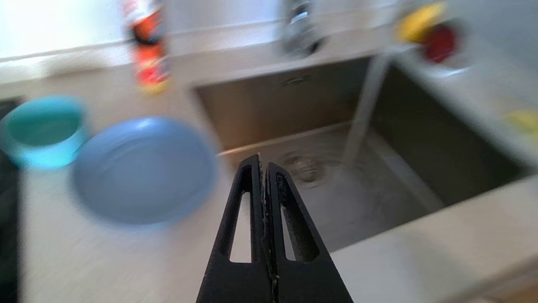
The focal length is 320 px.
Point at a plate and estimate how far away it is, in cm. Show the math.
Location: (143, 170)
Edge pixels: (71, 174), (216, 167)
Size in the image = sqrt((216 - 71)^2 + (174 - 167)^2) = 145 px
Physical size: about 20.9 cm
Distance = focal length * physical size / size in the image = 320 * 20.9 / 145 = 46.1 cm
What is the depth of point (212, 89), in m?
0.670
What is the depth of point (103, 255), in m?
0.399
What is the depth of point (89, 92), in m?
0.612
